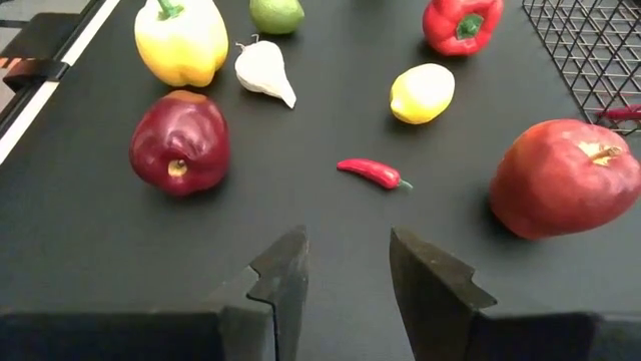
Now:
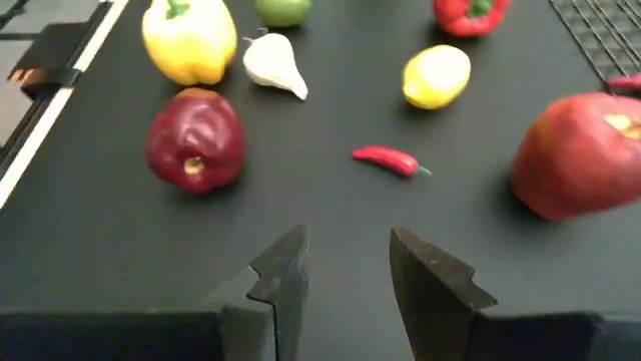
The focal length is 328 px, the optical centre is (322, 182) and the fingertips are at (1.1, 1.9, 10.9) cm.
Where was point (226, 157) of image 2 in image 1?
[211, 162]
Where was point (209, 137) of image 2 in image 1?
[195, 141]
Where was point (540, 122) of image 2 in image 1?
[518, 145]
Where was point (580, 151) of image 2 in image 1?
[553, 175]
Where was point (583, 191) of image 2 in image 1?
[556, 212]
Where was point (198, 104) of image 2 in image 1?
[185, 107]
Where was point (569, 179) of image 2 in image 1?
[543, 201]
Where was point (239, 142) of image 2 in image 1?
[225, 147]
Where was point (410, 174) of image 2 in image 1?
[393, 187]
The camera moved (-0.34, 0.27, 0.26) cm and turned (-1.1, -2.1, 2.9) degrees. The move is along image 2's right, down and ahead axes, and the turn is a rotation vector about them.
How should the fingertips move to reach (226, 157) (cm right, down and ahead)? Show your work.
Same point in image 1: (211, 162)
Lens distortion: small
Without the rotation = (211, 162) rotated by (1.1, 2.1, -2.9) degrees = (223, 161)
Parallax in y = 161 - 157 = 4 px, too small to triangulate
Depth by eye ~ 23.6 cm
Right of the camera = (x - centre x) * depth / focal length = (226 - 322) * 23.6 / 328 = -6.9 cm
Down from the camera = (y - centre y) * depth / focal length = (157 - 182) * 23.6 / 328 = -1.8 cm
From the fingertips = (right, down, depth) - fingertips = (-6.9, -1.8, 23.6) - (1.1, 1.9, 10.9) = (-8.0, -3.7, 12.7) cm
Between the fingers? no
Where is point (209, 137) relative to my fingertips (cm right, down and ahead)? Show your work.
Same point in image 1: (195, 141)
Lens distortion: small
Without the rotation = (195, 141) rotated by (1.1, 2.1, -2.9) degrees = (206, 141)
Parallax in y = 141 - 137 = 4 px, too small to triangulate
Depth by eye ~ 22.6 cm
Right of the camera = (x - centre x) * depth / focal length = (209 - 322) * 22.6 / 328 = -7.8 cm
Down from the camera = (y - centre y) * depth / focal length = (137 - 182) * 22.6 / 328 = -3.1 cm
From the fingertips = (right, down, depth) - fingertips = (-7.8, -3.1, 22.6) - (1.1, 1.9, 10.9) = (-8.9, -5.0, 11.7) cm
Between the fingers? no
